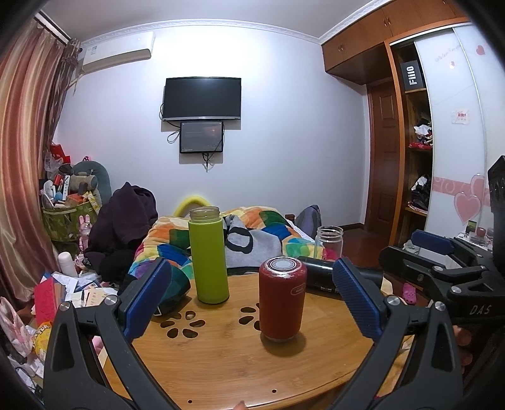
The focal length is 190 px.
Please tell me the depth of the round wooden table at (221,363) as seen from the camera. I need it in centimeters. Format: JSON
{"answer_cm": 19.1}
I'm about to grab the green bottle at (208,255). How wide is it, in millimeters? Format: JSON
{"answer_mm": 59}
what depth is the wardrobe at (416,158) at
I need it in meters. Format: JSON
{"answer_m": 1.181}
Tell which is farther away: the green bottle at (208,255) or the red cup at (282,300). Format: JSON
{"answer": "green bottle"}
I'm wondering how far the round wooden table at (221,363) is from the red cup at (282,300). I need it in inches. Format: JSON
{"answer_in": 5.0}
